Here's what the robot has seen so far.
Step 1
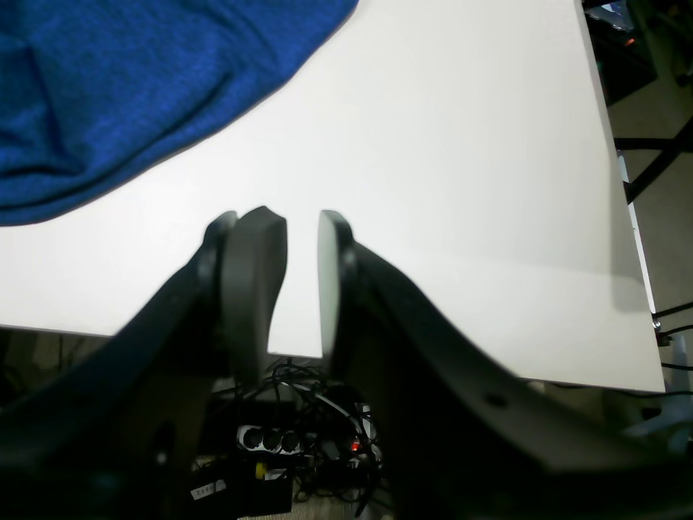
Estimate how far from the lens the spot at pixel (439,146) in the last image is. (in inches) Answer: Looks like 11.7 inches.
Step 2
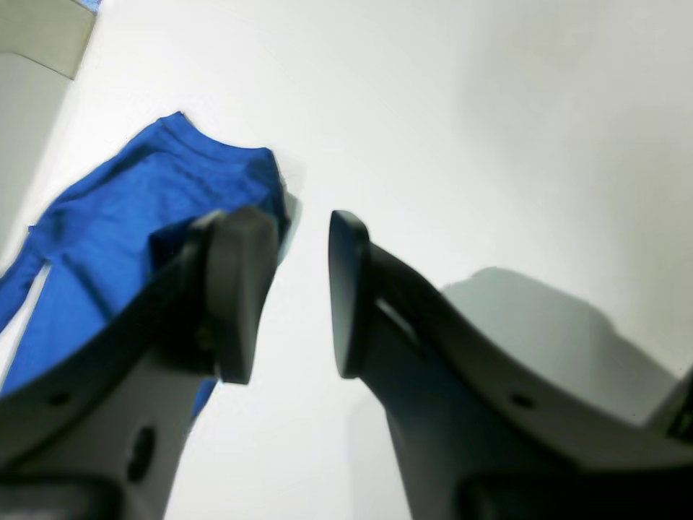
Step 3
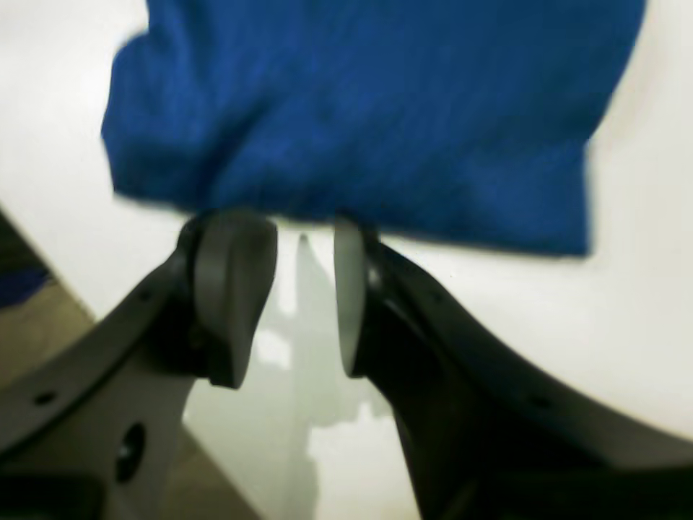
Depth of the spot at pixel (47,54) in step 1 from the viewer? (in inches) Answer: About 7.2 inches.
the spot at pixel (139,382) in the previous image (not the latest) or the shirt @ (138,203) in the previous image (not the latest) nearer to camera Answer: That's the spot at pixel (139,382) in the previous image (not the latest).
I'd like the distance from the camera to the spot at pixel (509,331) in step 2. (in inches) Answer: The camera is 6.4 inches from the spot at pixel (509,331) in step 2.
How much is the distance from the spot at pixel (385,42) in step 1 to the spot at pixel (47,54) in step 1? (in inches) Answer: Straight line: 8.7 inches.
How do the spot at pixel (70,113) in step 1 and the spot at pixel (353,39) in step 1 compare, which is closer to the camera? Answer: Closer: the spot at pixel (70,113) in step 1
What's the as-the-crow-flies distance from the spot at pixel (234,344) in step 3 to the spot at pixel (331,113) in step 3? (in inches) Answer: roughly 4.9 inches
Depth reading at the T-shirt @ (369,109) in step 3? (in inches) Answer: 6.9 inches, roughly.
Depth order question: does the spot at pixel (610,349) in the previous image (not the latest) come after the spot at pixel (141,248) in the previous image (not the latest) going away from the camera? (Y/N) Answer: N.
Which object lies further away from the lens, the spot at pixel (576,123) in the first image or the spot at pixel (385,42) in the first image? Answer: It would be the spot at pixel (576,123) in the first image.
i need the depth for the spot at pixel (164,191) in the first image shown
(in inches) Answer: I'd estimate 7.7 inches.
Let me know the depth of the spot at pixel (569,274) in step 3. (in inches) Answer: Roughly 7.6 inches.
